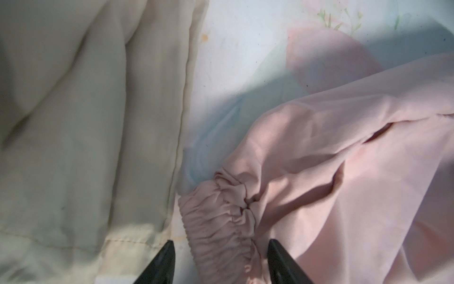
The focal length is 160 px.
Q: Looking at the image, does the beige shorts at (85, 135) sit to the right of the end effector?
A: No
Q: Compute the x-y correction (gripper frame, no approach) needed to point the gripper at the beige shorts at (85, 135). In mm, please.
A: left: 76; up: 56
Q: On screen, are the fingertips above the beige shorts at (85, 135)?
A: No
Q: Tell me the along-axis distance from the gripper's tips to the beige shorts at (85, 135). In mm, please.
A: 25
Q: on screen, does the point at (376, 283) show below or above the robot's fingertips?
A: Below
